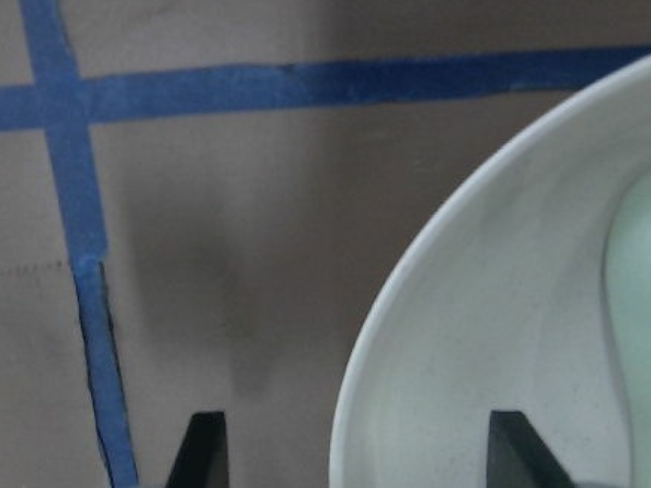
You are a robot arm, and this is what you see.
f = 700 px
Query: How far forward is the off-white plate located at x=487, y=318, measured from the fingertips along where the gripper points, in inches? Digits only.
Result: 0.7
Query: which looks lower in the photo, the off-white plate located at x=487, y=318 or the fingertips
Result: the fingertips
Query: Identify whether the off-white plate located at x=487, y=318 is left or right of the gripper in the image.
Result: right
